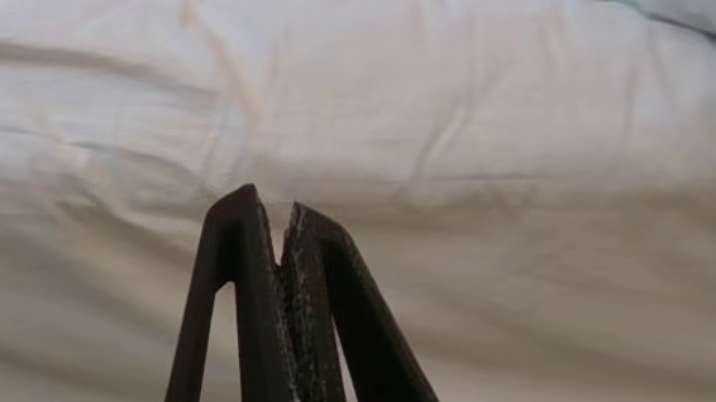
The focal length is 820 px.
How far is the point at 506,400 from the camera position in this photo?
529mm

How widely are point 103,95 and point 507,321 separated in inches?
10.35

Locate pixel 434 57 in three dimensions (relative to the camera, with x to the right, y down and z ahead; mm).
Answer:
(40, -78, 472)

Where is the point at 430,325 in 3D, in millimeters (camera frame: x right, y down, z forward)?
(41, 73, 488)

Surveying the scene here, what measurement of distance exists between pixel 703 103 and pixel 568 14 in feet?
0.296

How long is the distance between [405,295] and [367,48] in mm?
139

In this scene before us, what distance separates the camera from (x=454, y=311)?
485 mm

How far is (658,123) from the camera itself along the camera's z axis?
468 millimetres

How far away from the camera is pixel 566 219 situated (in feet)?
1.518

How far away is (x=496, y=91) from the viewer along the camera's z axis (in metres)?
0.464

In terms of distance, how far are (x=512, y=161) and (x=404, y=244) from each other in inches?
2.79

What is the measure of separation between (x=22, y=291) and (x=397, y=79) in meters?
0.239

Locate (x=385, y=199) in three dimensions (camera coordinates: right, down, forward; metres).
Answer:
(0.013, 0.000, 0.441)

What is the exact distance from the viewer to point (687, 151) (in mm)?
466

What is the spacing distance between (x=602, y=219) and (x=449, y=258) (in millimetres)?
82

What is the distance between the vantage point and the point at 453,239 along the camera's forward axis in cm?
46.0

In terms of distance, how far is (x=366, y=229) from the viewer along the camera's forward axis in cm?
45.3

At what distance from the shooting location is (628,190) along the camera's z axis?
46.2 centimetres
